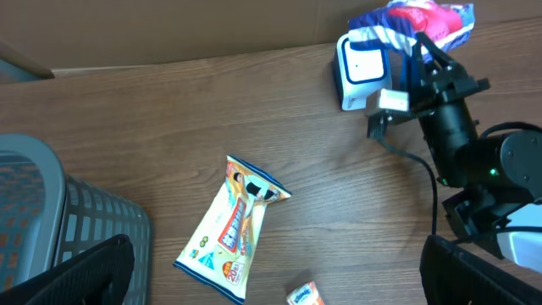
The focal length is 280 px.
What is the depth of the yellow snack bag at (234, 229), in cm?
46.9
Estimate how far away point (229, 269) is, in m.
0.45
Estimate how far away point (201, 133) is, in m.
0.56
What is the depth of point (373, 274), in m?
0.46
